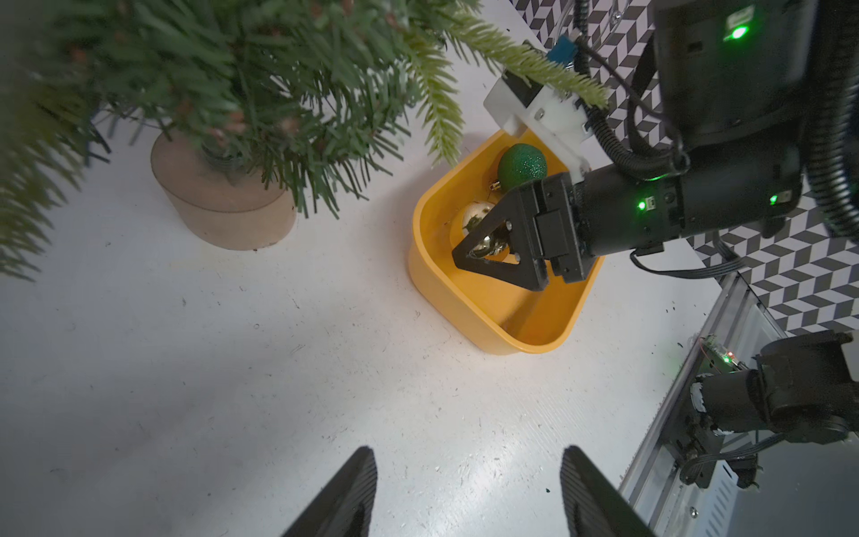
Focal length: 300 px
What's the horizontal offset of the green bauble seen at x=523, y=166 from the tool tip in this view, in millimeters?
83 mm right
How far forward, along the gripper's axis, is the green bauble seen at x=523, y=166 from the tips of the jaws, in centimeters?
around 29.6 cm
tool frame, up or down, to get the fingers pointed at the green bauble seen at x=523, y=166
up
